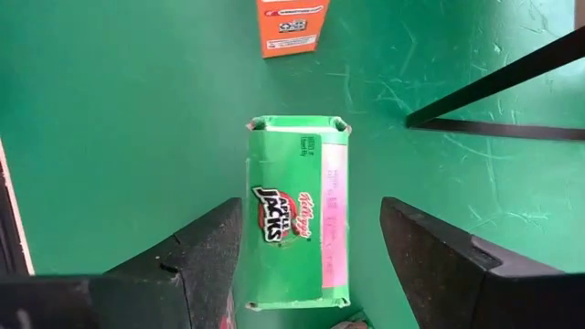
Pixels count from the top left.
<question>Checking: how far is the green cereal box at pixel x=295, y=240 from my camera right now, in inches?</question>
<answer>3.8 inches from the camera.</answer>
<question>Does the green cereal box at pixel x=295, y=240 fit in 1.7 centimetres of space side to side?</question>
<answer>No.</answer>
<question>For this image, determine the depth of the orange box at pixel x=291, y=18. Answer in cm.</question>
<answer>It's 18.1 centimetres away.</answer>
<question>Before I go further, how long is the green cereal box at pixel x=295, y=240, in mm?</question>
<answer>Roughly 63 millimetres.</answer>
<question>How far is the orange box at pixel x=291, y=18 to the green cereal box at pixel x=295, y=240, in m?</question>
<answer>Around 0.141 metres, point to point.</answer>
